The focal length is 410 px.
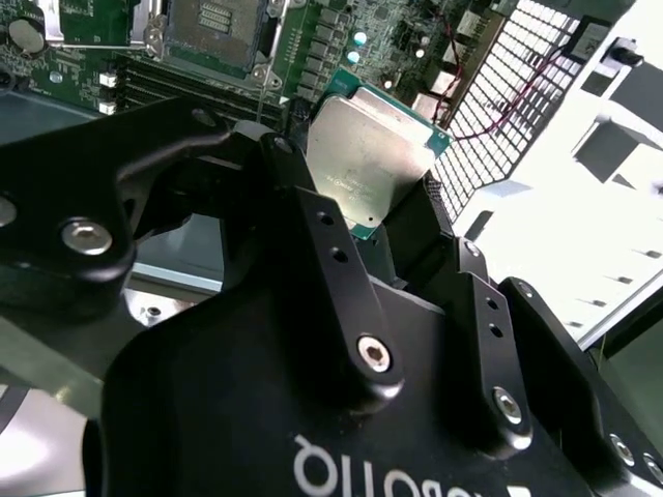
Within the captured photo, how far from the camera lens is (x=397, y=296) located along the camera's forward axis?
3.81 inches

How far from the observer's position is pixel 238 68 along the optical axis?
0.932ft

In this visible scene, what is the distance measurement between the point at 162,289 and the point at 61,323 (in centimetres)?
14.1

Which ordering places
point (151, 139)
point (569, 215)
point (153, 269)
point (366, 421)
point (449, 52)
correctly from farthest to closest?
point (569, 215)
point (449, 52)
point (153, 269)
point (151, 139)
point (366, 421)

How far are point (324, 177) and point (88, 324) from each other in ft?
0.329

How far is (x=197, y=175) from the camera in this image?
0.347ft

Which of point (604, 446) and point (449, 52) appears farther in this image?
point (449, 52)

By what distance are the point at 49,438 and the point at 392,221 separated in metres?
0.332

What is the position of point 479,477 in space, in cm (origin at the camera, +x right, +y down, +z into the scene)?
(2.6, 4.0, 7.0)

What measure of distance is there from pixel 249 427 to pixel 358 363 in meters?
0.019

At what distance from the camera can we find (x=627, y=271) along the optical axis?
0.447 meters

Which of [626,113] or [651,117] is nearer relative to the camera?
[651,117]

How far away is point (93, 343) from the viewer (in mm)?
64

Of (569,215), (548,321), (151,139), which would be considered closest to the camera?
(151,139)

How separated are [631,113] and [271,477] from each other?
1.270 feet

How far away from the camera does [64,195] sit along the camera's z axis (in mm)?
68

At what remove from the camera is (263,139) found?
0.371 ft

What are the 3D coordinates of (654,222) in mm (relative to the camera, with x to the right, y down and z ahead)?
(321, -25, 400)

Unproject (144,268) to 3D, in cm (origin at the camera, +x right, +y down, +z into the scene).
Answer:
(-8.8, 1.0, 19.5)

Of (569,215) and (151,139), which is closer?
(151,139)

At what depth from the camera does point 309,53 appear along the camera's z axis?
0.279 metres

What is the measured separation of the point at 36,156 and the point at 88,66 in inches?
10.37

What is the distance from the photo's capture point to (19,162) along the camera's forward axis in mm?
68
